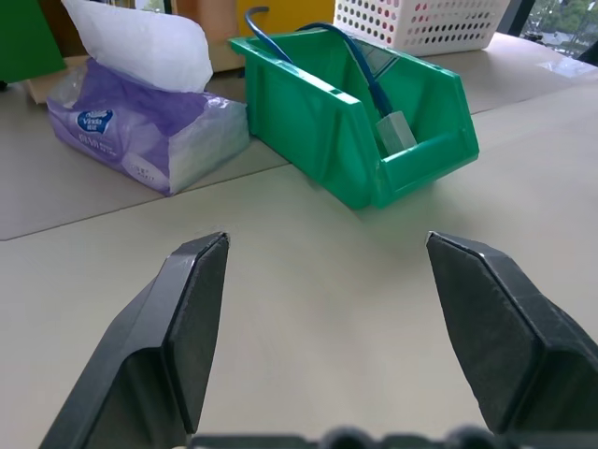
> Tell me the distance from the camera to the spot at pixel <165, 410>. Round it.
about 7 cm
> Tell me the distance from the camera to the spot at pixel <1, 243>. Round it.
about 22 cm
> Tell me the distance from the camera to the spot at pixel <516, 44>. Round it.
about 67 cm
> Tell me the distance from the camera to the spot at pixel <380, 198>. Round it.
about 23 cm
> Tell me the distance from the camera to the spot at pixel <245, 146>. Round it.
about 31 cm
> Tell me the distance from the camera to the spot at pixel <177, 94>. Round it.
about 26 cm
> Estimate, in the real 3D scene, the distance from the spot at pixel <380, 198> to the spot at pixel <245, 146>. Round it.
about 13 cm
